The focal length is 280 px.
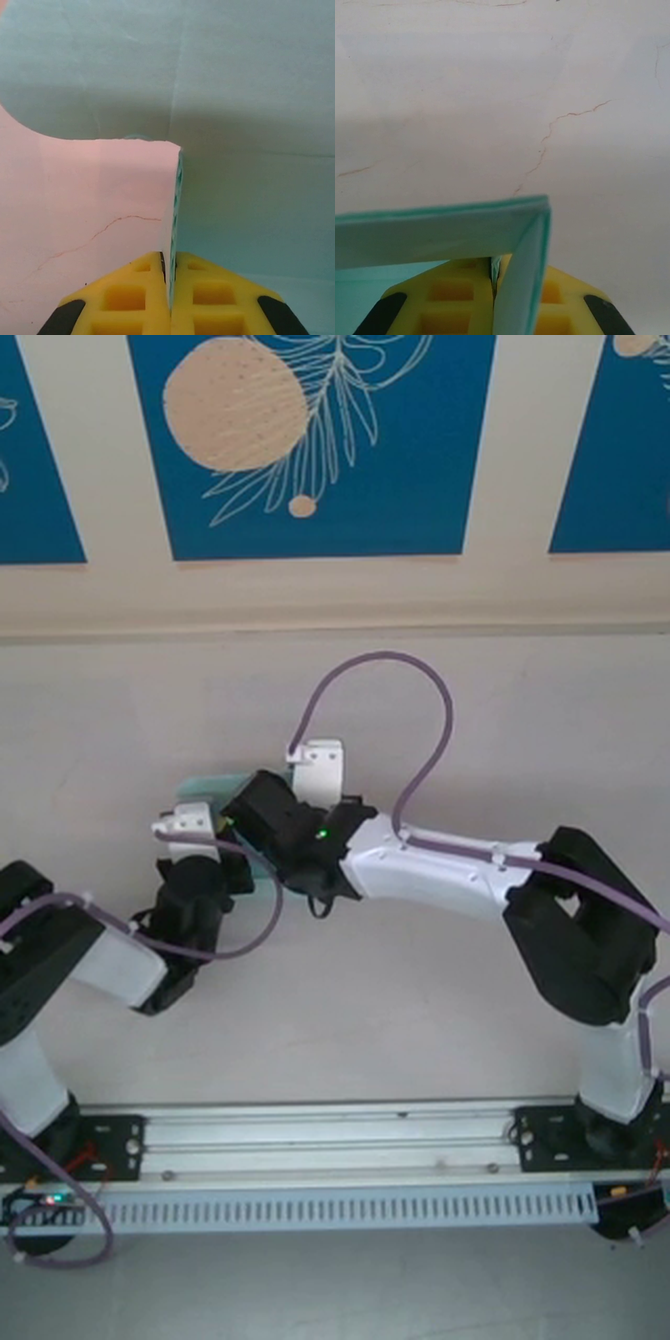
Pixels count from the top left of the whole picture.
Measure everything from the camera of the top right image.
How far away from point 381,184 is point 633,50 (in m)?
0.30

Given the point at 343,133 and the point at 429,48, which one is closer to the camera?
the point at 343,133

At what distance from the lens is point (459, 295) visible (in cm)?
7.1

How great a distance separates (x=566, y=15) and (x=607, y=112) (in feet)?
0.48

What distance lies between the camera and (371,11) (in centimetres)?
30.1

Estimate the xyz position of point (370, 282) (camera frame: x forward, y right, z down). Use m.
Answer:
(0.169, -0.084, 0.073)

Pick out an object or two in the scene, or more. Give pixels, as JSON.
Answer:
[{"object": "paper box", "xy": [408, 233]}]

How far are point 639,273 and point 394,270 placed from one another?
17.5 cm

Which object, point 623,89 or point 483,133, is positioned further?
point 623,89

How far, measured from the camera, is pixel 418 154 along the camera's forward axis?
0.23 meters

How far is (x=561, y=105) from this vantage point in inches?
10.64

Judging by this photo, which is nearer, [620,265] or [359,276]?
[359,276]

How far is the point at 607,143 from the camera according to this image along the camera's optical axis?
25.6 cm

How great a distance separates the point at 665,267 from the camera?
0.695ft

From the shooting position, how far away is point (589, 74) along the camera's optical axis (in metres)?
0.29

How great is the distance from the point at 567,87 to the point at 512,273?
0.801 feet

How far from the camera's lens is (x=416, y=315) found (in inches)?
2.17

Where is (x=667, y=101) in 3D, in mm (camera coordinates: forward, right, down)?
(288, 170, -68)
